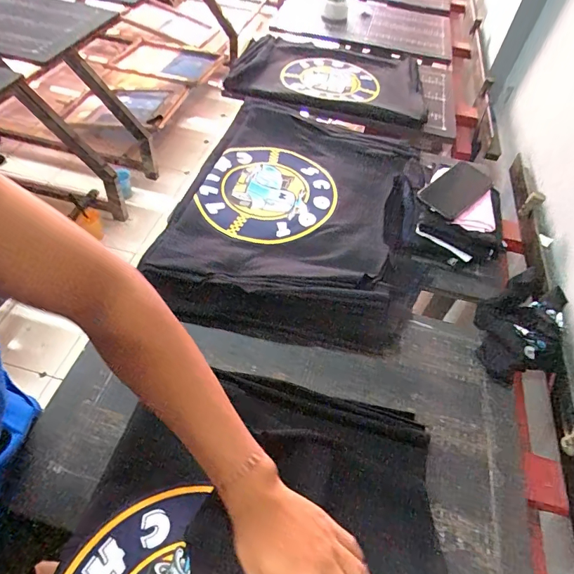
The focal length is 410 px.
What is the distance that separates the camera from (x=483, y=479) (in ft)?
1.645

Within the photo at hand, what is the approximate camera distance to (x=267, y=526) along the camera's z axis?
1.182 ft

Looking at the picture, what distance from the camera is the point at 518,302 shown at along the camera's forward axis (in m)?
0.670

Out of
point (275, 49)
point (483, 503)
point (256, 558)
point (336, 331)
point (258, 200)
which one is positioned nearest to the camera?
point (256, 558)

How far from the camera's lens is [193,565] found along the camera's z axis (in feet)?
1.378

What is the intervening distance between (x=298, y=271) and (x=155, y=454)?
1.049 ft

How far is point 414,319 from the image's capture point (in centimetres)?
65.2

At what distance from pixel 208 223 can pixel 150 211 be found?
1541mm

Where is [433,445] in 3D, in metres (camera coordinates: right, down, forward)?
(0.185, 0.200, 0.517)

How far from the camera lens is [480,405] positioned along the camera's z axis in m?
0.562

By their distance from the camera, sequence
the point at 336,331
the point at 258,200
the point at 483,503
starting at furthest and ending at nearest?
the point at 258,200 > the point at 336,331 > the point at 483,503

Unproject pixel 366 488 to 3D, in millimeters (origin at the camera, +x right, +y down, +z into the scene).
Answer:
(92, 233, 471)

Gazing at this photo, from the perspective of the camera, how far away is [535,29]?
3.236ft

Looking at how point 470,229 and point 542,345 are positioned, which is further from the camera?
point 470,229

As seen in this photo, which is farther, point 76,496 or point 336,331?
point 336,331

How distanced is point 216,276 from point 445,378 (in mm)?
368

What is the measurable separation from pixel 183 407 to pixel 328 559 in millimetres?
188

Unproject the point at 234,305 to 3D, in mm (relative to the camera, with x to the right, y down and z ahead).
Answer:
(-79, 28, 611)

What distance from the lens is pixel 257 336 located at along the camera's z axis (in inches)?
24.17

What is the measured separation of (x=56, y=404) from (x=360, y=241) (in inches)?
20.13

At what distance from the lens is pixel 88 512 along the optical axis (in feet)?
1.520

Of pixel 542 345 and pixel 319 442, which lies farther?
pixel 542 345

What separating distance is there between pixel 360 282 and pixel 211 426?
0.330 m
